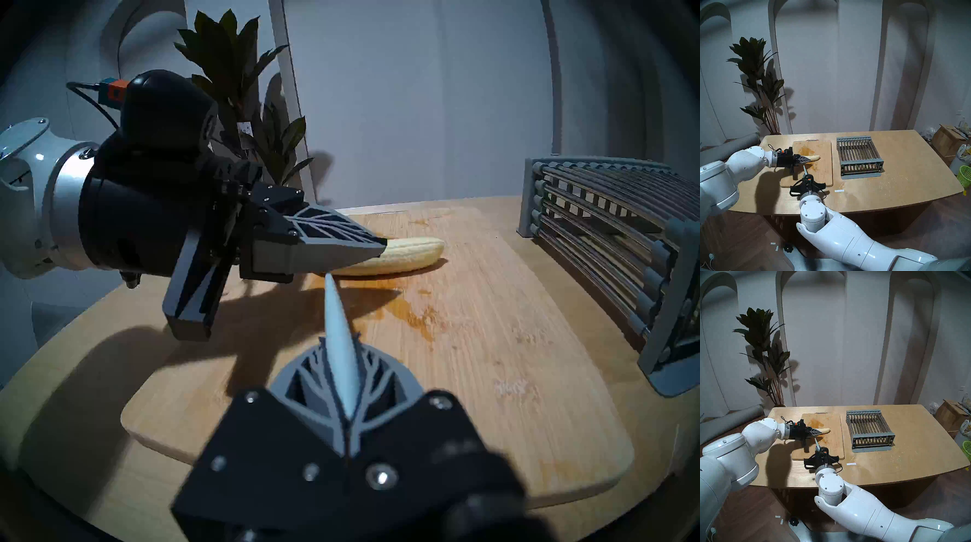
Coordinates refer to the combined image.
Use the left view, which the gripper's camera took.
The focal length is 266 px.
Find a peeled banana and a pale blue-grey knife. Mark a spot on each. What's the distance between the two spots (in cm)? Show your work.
Peeled banana: at (409, 254), depth ≈ 21.3 cm
Pale blue-grey knife: at (334, 325), depth ≈ 11.7 cm
Difference across the image ≈ 6.7 cm
Depth difference = 21.3 - 11.7 = 9.6 cm
Total distance = √(difference across the image² + depth difference²) = √(6.7² + 9.6²) = 11.7 cm
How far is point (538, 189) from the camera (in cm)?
25.4
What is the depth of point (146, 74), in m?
0.089
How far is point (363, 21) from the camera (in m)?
1.180
